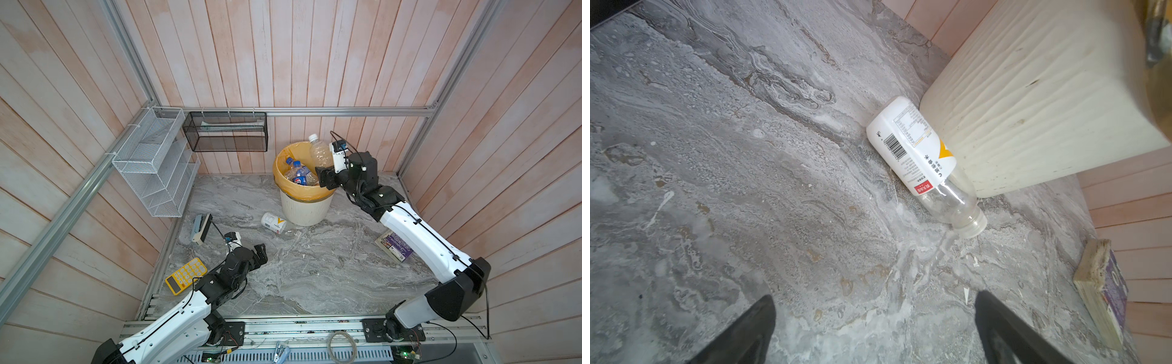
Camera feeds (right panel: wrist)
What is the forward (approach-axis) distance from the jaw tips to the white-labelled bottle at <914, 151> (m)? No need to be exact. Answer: 0.15 m
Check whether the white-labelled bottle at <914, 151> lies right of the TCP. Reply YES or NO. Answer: YES
